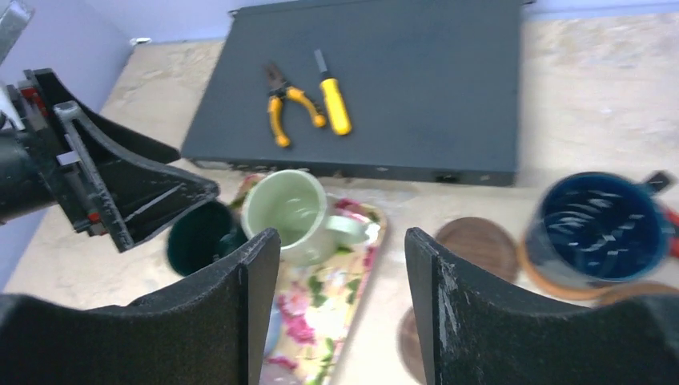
If you push the dark teal mug at (206,237) toward the centre of the photo, on which side of it are you, right or left?

left

With x growing to the right, is centre_x minus the dark teal mug at (206,237)'s x less than zero?

no

